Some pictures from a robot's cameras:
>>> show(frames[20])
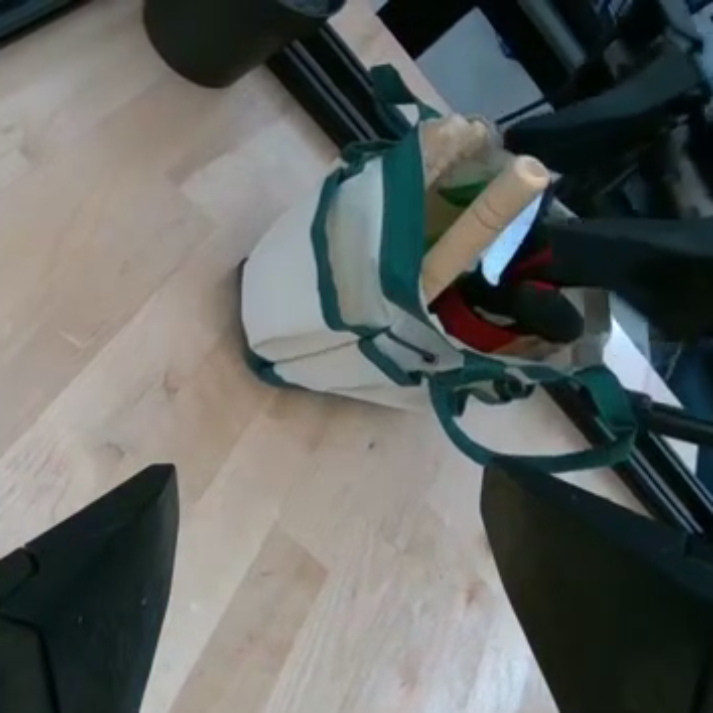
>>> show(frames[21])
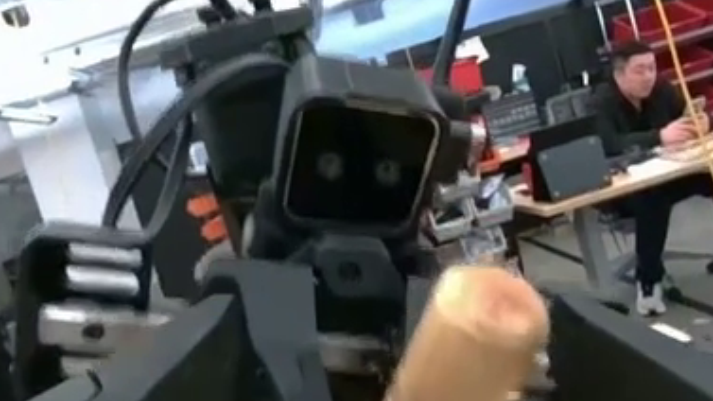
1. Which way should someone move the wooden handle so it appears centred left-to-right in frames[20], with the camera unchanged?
left
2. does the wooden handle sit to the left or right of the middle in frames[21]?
right
